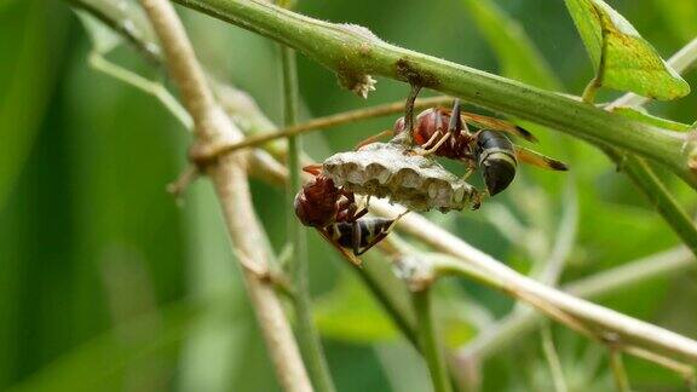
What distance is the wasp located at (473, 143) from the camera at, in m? 0.288 m
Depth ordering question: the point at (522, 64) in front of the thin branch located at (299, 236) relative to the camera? nope
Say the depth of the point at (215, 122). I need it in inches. 15.0 in
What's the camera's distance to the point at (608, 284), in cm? 47.6 cm
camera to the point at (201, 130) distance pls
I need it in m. 0.380 m
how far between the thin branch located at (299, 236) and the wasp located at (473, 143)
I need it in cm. 5.9 cm
